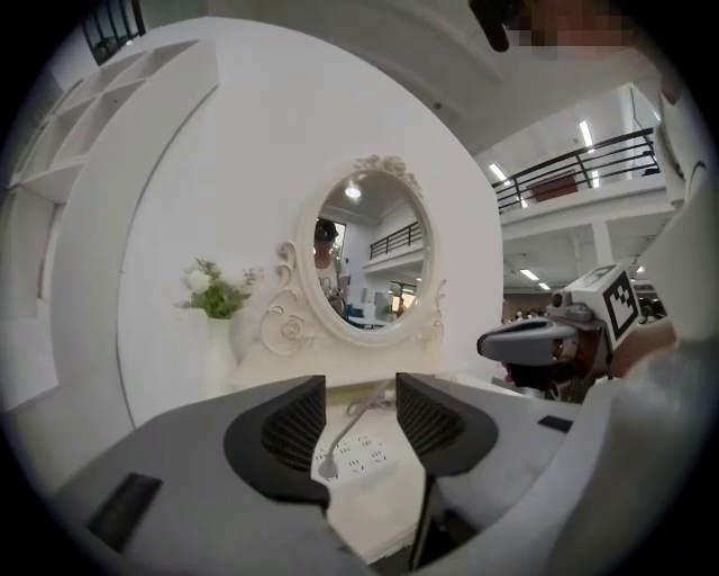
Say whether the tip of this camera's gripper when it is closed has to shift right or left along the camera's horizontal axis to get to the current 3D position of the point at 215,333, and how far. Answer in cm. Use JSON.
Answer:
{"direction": "left", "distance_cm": 32.4}

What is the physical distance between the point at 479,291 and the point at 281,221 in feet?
3.242

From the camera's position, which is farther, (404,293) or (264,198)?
(404,293)

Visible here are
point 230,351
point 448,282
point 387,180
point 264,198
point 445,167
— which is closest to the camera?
point 230,351

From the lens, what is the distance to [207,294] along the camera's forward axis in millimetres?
276

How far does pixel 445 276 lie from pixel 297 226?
0.606 meters

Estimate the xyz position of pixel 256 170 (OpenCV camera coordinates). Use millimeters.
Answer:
(-329, -373, 421)

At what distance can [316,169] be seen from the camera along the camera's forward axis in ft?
1.623

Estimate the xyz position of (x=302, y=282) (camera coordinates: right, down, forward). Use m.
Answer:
(-0.158, -0.015, 0.446)

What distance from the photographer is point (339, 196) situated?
528 millimetres

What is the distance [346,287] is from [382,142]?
660 millimetres

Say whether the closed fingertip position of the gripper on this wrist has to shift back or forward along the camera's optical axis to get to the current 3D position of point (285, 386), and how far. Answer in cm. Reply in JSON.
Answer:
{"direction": "back", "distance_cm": 3.8}

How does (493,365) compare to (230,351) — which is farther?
(493,365)

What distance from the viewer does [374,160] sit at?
0.539 m

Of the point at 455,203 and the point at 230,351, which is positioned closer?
the point at 230,351

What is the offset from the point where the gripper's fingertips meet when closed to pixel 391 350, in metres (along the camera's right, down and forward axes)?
(0.098, 0.161, 0.449)

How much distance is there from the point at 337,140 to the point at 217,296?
2.197 ft

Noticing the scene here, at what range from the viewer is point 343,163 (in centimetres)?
52.0

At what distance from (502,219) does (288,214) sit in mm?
4108

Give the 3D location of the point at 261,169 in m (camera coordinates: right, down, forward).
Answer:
(-0.316, -0.379, 0.426)

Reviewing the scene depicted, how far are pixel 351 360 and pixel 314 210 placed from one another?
464 mm

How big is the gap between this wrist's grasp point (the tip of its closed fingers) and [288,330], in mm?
366

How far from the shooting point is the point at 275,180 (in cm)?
44.5

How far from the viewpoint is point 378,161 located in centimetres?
54.5

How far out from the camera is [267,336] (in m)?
0.403

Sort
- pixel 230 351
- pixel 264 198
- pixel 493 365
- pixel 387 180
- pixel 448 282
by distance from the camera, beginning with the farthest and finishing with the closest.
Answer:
pixel 493 365, pixel 448 282, pixel 387 180, pixel 264 198, pixel 230 351

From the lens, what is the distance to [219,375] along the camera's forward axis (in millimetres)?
277
